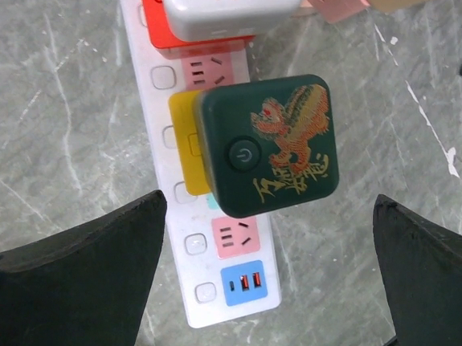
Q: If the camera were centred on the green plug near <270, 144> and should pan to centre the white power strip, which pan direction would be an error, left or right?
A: right
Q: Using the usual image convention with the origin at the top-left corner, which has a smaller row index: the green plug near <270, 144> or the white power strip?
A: the green plug
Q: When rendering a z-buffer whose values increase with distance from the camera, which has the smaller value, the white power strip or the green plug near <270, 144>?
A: the green plug
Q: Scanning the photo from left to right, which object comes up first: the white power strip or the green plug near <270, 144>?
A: the white power strip
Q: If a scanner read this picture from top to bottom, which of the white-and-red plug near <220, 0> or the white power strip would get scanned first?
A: the white-and-red plug
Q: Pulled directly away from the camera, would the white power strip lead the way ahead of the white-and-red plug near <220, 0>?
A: yes
